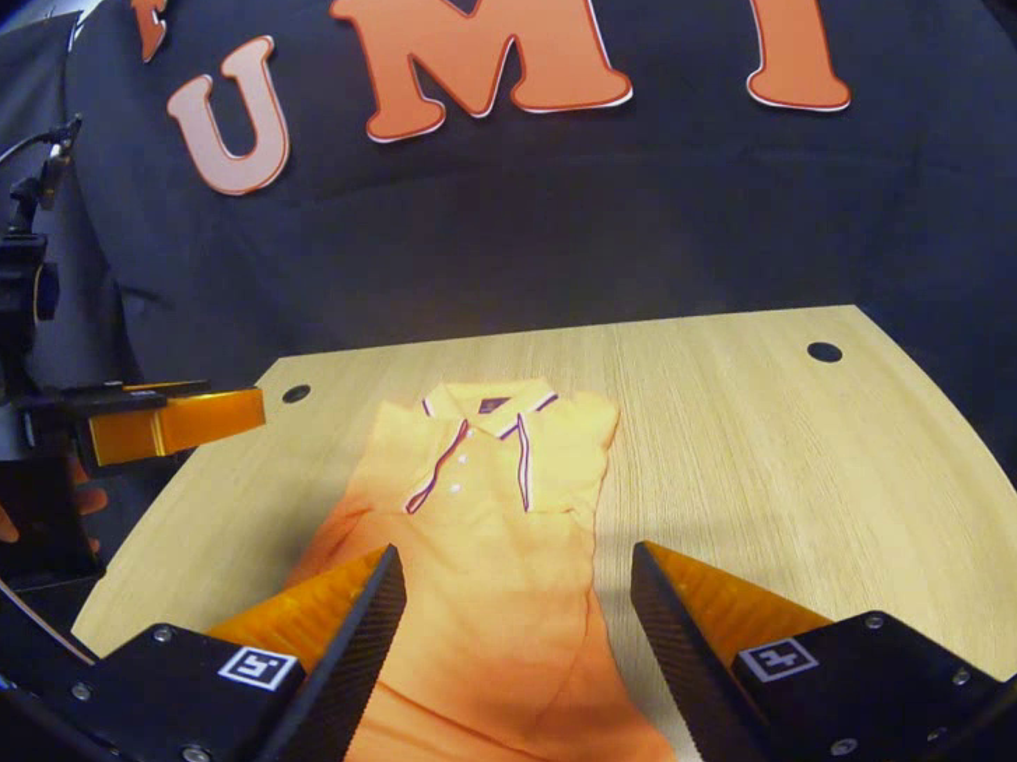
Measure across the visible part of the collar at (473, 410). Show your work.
Physical size ≈ 15.3 cm
Edges: (426, 413), (544, 406)
Size in the image = √((544 - 426)² + (413 - 406)²) = 118 px
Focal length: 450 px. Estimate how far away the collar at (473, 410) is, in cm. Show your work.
Depth = focal length × physical size / size in the image = 450 × 15.3 / 118 = 58.3 cm
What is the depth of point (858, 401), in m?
0.42
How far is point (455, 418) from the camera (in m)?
0.55
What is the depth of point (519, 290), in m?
0.68
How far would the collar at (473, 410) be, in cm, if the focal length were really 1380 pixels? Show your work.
Depth = focal length × physical size / size in the image = 1380 × 15.3 / 118 = 178.9 cm
